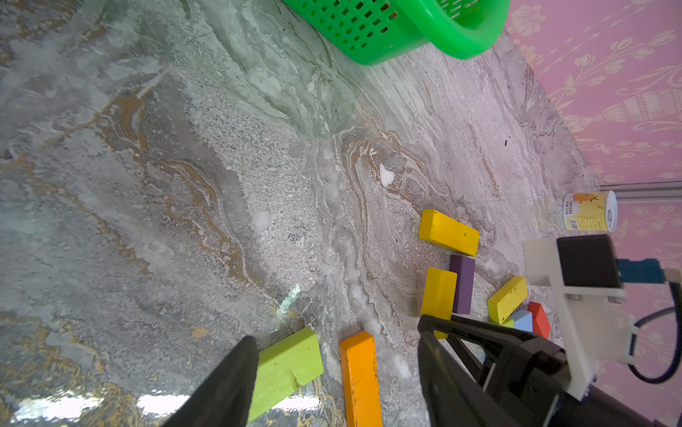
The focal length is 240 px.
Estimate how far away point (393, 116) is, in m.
0.241
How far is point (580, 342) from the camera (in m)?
0.143
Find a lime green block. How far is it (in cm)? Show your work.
Pixel: (288, 365)
Endpoints: (263, 350), (293, 394)
Span in pixels = sqrt((293 - 263)^2 + (394 - 350)^2) = 53 px
True span ≈ 3.5 cm
Distance from the camera = focal length * true span / span in pixels = 240 * 3.5 / 53 = 15.8 cm
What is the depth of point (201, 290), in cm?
14.9
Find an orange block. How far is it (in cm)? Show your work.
Pixel: (360, 381)
Endpoints: (342, 382), (378, 378)
Span in pixels = sqrt((378 - 342)^2 + (382 - 378)^2) = 36 px
True span ≈ 3.1 cm
Distance from the camera = focal length * true span / span in pixels = 240 * 3.1 / 36 = 20.7 cm
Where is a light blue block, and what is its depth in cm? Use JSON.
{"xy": [522, 320], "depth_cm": 34.9}
